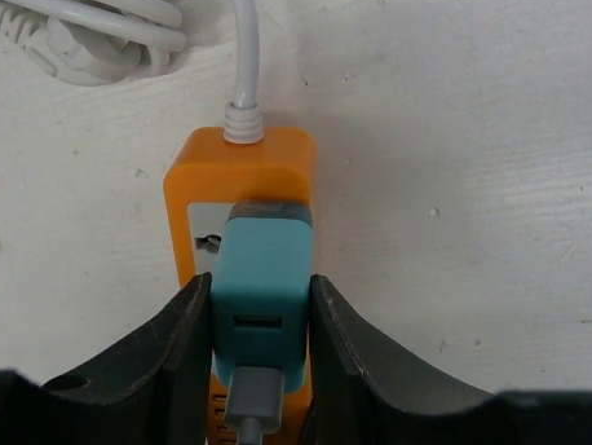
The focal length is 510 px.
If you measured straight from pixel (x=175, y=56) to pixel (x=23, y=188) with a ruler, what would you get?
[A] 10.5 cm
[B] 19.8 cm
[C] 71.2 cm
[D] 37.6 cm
[A] 10.5 cm
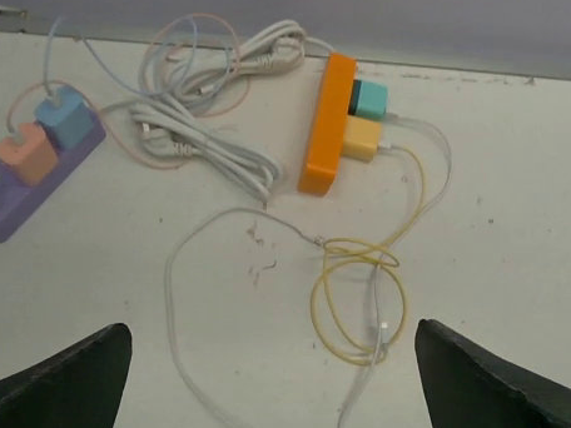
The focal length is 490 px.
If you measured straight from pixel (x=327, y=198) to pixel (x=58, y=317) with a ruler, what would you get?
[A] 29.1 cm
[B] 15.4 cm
[A] 29.1 cm
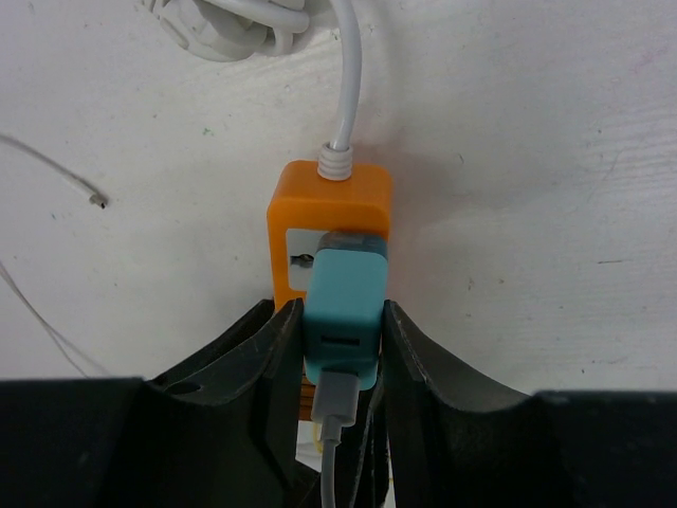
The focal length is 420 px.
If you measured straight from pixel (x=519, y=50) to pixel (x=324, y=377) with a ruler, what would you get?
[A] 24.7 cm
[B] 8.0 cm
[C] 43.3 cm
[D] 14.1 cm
[D] 14.1 cm
